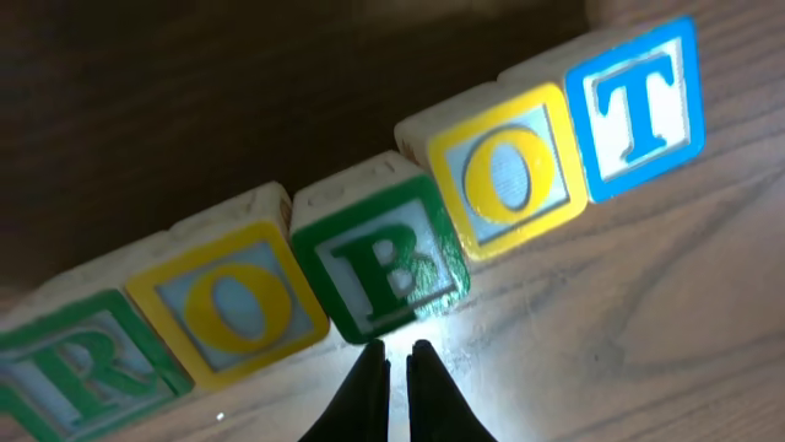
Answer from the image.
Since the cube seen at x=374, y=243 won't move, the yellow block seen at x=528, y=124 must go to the left in the image to meet it.
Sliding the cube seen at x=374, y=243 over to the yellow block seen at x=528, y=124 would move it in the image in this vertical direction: up.
